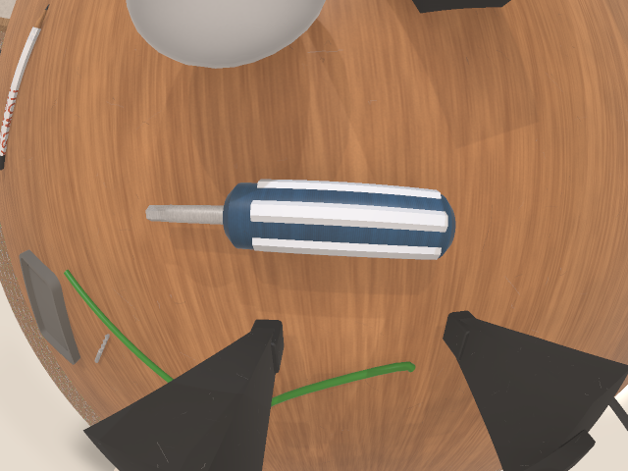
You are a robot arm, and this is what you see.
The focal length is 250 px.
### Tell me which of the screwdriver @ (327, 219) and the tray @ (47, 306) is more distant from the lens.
the tray

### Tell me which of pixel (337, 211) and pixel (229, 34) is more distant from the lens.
pixel (337, 211)

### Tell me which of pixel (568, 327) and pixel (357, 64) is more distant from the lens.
pixel (568, 327)

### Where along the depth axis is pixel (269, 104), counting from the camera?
7.8cm

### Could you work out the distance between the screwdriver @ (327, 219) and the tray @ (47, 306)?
24.8cm

